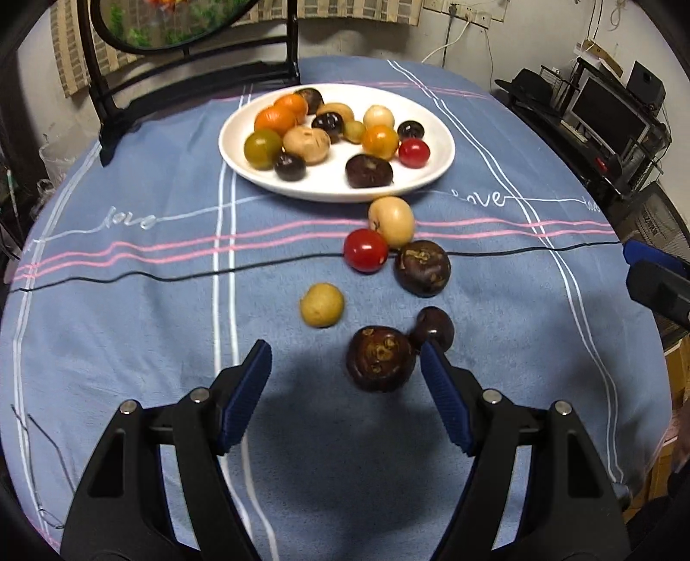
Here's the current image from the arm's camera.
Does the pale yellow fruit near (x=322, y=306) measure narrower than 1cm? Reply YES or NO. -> NO
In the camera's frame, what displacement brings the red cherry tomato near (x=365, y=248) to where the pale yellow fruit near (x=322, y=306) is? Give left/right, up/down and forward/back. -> Left 2.8cm; down 3.7cm; back 2.0cm
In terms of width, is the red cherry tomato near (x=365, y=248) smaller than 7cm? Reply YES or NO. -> YES
